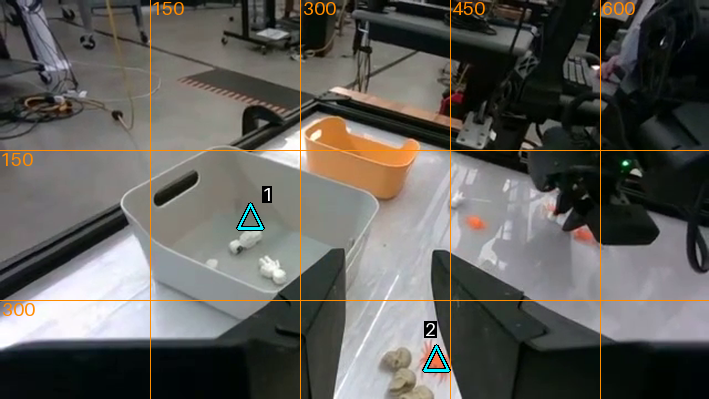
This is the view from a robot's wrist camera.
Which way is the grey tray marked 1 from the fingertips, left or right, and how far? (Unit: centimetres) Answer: Left 13.5 cm
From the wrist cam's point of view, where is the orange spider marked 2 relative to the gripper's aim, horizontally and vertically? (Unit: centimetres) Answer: Right 5.5 cm; down 17.1 cm
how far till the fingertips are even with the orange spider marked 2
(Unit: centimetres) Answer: Approximately 14.3 cm
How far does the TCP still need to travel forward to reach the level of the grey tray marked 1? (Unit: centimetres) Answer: Approximately 28.4 cm
